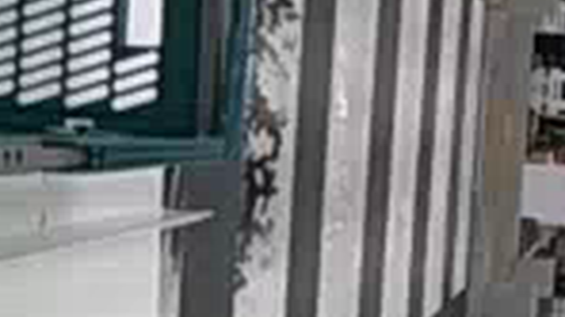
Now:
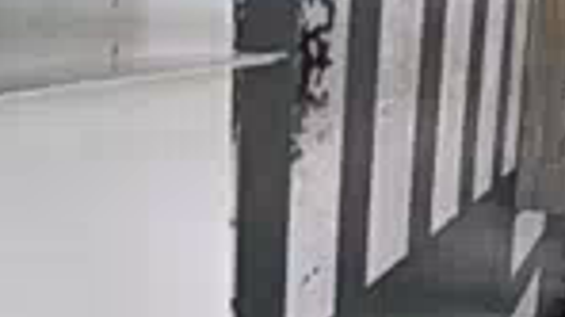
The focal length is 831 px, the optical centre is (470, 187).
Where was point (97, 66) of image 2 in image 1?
[36, 239]
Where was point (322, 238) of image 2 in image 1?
out of view
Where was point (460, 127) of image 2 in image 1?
[408, 250]
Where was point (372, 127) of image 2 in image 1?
[318, 256]
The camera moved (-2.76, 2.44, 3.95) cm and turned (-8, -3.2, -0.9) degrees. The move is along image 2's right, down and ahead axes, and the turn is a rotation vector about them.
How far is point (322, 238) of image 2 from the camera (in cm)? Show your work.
Match in image 1: out of view, so can't triangulate
Depth by eye ~ 283.9 cm
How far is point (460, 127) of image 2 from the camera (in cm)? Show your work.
Match in image 1: (408, 250)
Lens distortion: small
Corrected for the turn = (408, 250) rotated by (8, 3.2, 0.9) degrees = (455, 133)
Disparity in y = 133 - 127 = 6 px, too small to triangulate
Depth by eye ~ 457.4 cm
